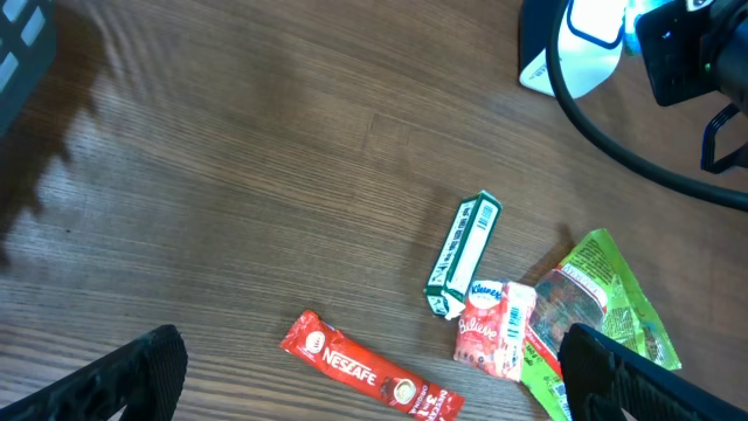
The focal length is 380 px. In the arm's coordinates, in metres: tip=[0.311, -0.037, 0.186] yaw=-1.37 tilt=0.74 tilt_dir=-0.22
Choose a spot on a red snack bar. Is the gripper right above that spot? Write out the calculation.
Red snack bar: at (316, 343)
Spot straight below the gripper: (275, 308)
Error right in the picture ≈ 0.029 m
Error up in the picture ≈ -0.024 m
Picture right, in the arm's axes = (cos(yaw), sin(yaw)) = (cos(-1.37), sin(-1.37)) = (0.199, -0.980)
Picture up, in the arm's axes = (-sin(yaw), cos(yaw)) = (0.980, 0.199)
Move = error right × picture right + error up × picture up = 0.029 × (0.199, -0.980) + (-0.024) × (0.980, 0.199) = (-0.018, -0.033) m
Target = tip + move = (0.311, -0.037) + (-0.018, -0.033) = (0.293, -0.070) m
Distance to move = √((-0.018)² + (-0.033)²) = 0.038 m
Lined up (within 0.02 m)? 0.038 ≥ 0.02, so no
